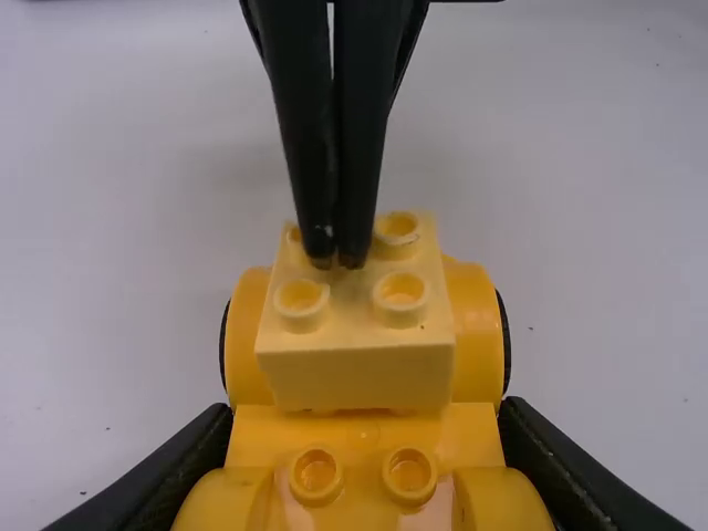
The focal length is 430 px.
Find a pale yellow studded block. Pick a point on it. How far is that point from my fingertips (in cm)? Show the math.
Where the fingertips would meet: at (365, 426), depth ≈ 9.5 cm
Pale yellow studded block: at (360, 371), depth ≈ 7.3 cm
Forward = object depth - fingertip depth = 7.3 - 9.5 = -2.2 cm
Right of the fingertips ≈ -0.1 cm
Down from the fingertips ≈ -1.7 cm
Total distance = √(forward² + right² + down²) = √((-2.2)² + (-0.1)² + (-1.7)²) = 2.8 cm
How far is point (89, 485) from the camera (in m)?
0.10
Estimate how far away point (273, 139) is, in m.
0.19
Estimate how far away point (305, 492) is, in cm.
7.1
